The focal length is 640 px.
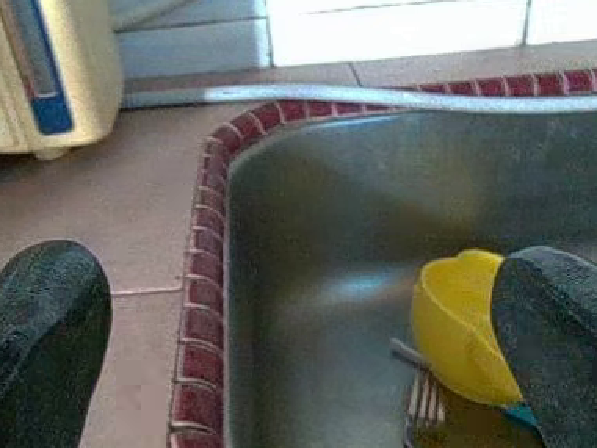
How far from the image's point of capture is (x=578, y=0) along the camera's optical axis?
47.9 cm

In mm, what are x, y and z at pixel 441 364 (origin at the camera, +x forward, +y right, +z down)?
(365, 82, 81)

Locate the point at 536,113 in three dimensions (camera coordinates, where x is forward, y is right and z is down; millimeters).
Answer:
(416, 152, -70)

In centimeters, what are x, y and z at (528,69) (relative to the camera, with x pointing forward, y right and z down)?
(44.8, 15.7, -10.5)

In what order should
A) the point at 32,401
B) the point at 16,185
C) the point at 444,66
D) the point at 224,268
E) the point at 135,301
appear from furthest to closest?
the point at 444,66
the point at 16,185
the point at 224,268
the point at 135,301
the point at 32,401

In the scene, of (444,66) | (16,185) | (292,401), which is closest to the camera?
(16,185)

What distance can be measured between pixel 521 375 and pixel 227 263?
0.204 metres

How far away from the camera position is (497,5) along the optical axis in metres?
0.475

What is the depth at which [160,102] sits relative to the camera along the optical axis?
0.417 m

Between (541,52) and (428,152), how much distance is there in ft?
0.415

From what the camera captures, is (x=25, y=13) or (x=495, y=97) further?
(x=495, y=97)

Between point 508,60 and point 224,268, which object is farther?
point 508,60

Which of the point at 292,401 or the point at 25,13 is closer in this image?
the point at 25,13

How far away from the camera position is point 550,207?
45.9 centimetres

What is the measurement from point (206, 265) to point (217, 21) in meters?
0.248

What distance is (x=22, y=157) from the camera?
362 mm

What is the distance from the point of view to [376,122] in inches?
16.45

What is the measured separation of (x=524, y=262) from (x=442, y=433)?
29.7 centimetres

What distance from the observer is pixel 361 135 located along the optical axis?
16.60 inches

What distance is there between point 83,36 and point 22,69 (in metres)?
0.033

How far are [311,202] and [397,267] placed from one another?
0.084 meters

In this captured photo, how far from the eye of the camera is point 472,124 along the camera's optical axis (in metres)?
0.420

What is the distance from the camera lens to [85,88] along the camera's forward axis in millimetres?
315
